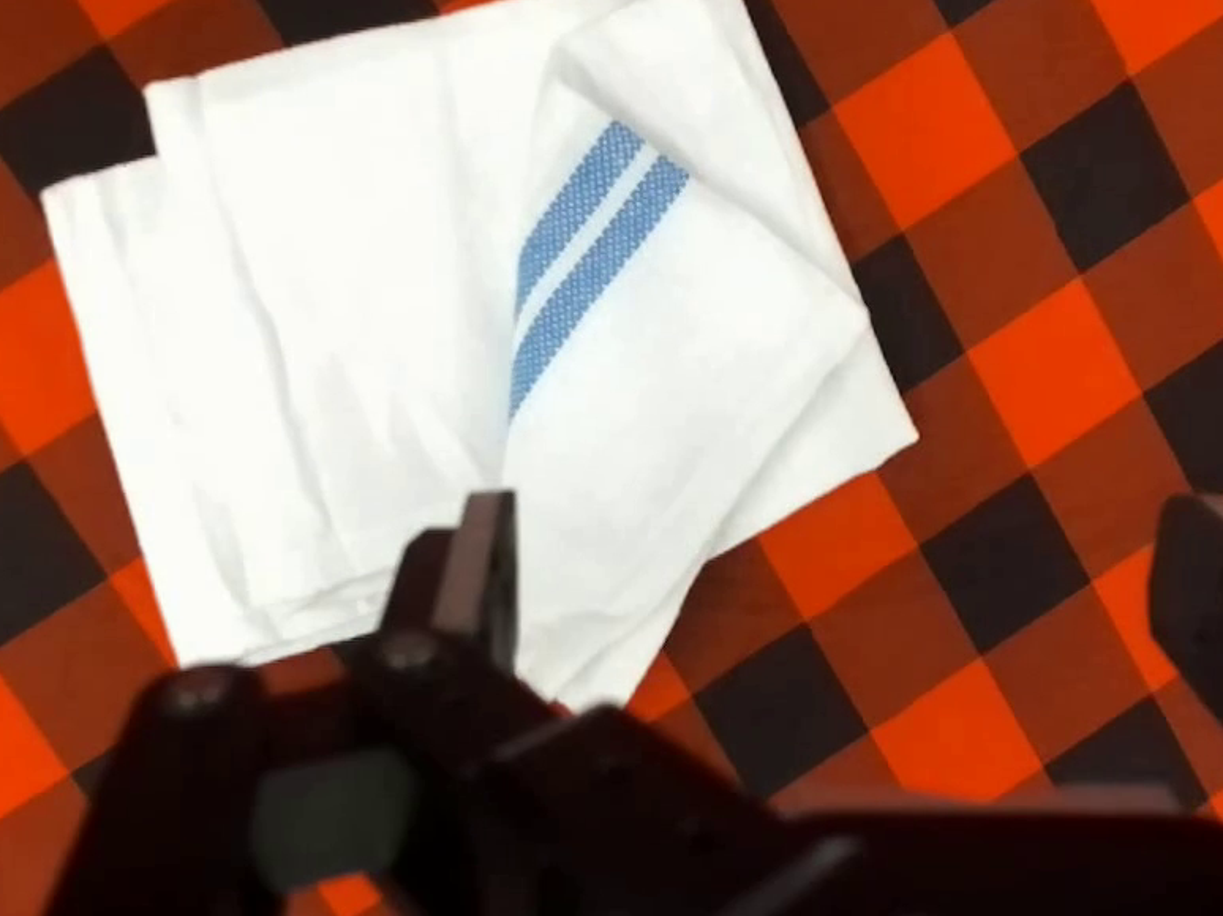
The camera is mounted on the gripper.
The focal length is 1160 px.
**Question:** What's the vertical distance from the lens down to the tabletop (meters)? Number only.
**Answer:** 0.331

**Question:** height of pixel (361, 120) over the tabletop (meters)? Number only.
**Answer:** 0.000

